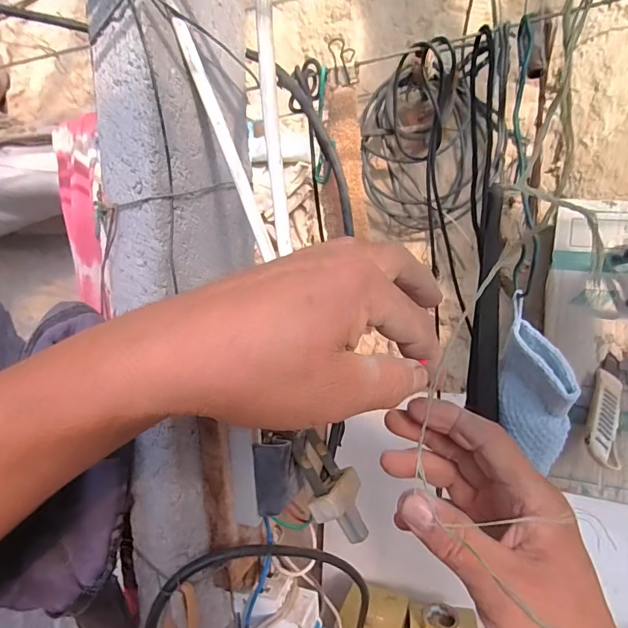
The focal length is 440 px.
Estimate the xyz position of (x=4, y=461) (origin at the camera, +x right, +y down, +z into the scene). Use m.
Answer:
(-0.107, 0.051, 0.151)

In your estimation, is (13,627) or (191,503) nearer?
(191,503)

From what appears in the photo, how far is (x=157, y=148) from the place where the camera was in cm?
28.5

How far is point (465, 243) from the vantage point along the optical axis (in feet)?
2.43

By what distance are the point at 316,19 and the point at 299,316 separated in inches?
37.35

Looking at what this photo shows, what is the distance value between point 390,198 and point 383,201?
14 mm

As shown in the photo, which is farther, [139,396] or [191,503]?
[191,503]

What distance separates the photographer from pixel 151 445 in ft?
1.05

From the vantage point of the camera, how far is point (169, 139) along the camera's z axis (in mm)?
294

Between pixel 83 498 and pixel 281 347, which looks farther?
pixel 83 498

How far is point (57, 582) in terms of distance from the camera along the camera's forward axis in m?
0.33

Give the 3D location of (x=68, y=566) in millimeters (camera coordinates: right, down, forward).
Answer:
(-186, 191, 329)

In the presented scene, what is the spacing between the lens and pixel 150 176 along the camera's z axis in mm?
287

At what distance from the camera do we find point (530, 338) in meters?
0.37

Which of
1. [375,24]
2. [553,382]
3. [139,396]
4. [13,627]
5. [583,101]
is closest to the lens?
[139,396]

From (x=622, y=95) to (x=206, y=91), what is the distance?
0.70m

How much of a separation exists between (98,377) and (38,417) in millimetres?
24

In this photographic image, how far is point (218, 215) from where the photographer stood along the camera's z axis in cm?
35.3

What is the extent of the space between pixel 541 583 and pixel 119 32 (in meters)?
0.40

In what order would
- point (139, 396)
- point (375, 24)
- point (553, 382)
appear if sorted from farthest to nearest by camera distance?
point (375, 24)
point (553, 382)
point (139, 396)

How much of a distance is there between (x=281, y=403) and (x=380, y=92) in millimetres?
710

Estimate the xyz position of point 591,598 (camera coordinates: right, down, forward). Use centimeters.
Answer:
(12.8, 13.1, 20.1)

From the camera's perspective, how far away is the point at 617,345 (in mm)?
638
